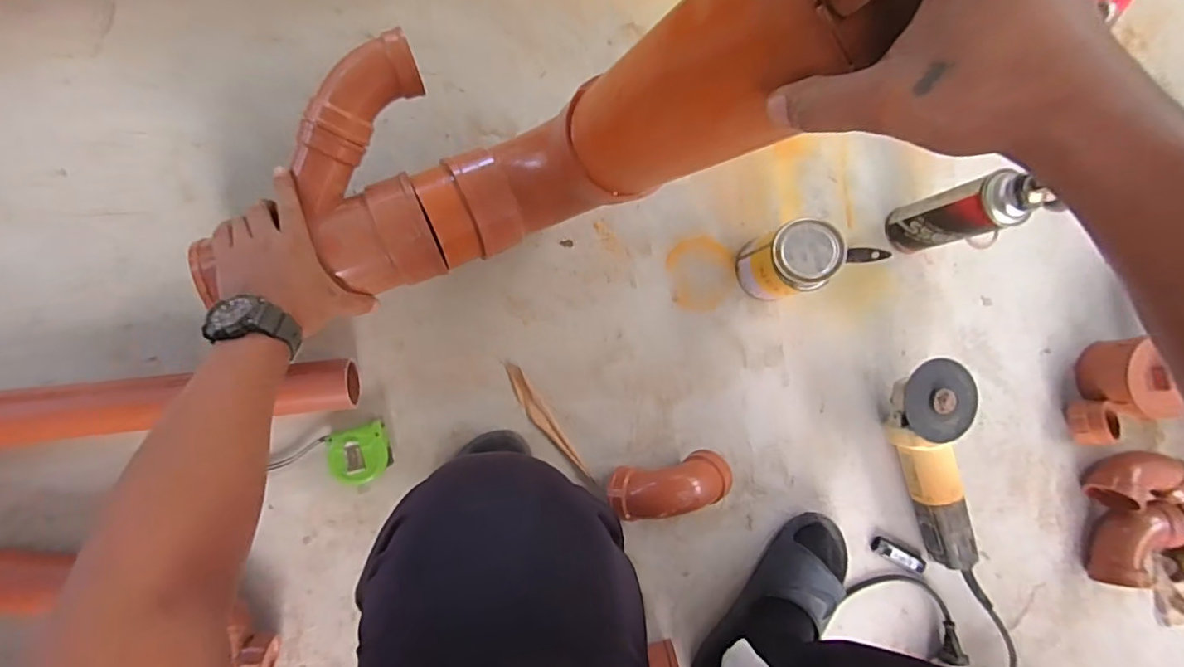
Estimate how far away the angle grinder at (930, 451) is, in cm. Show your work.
Endpoints: (945, 357), (945, 567)
Physical size ≈ 27.0 cm
Size in pixels = 567 − 357 = 210 px
Focal length ≈ 540 px
Depth = focal length × physical size ÷ size in pixels = 540 × 27.0 ÷ 210 = 69.4 cm
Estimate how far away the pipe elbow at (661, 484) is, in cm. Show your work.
Endpoints: (607, 499), (732, 473)
Physical size ≈ 15.2 cm
Size in pixels = √((732 − 607)² + (499 − 473)²) = 128 px
Depth = focal length × physical size ÷ size in pixels = 540 × 15.2 ÷ 128 = 64.1 cm
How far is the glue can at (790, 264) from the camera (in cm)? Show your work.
Endpoints: (741, 287), (842, 236)
Physical size ≈ 13.9 cm
Size in pixels = √((842 − 741)² + (287 − 236)²) = 113 px
Depth = focal length × physical size ÷ size in pixels = 540 × 13.9 ÷ 113 = 66.4 cm
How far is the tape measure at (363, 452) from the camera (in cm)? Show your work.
Endpoints: (328, 464), (391, 446)
Physical size ≈ 7.5 cm
Size in pixels = √((391 − 328)² + (464 − 446)²) = 66 px
Depth = focal length × physical size ÷ size in pixels = 540 × 7.5 ÷ 66 = 61.4 cm
